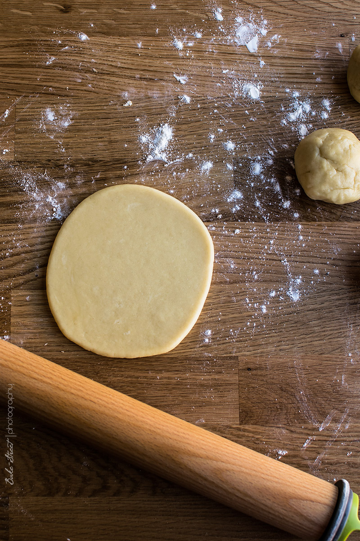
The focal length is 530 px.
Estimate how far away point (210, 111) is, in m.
0.420
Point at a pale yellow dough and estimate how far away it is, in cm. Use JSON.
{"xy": [129, 272], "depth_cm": 40.1}
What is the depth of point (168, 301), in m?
0.398
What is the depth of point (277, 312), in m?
0.406
